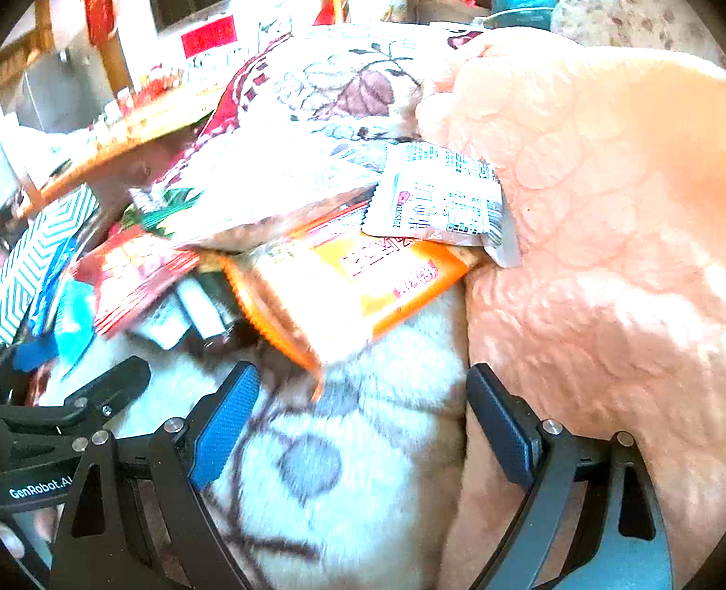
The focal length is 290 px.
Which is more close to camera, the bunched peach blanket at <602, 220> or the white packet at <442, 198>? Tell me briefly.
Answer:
The closer one is the bunched peach blanket.
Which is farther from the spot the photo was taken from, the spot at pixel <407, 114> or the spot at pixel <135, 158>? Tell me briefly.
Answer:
The spot at pixel <135, 158> is more distant.
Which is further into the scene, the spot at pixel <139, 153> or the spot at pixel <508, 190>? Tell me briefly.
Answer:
Probably the spot at pixel <139, 153>.
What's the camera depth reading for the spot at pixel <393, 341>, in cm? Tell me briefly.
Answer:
Roughly 12.9 cm from the viewpoint.
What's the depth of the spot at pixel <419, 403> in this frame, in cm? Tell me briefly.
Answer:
11.3 cm, roughly.
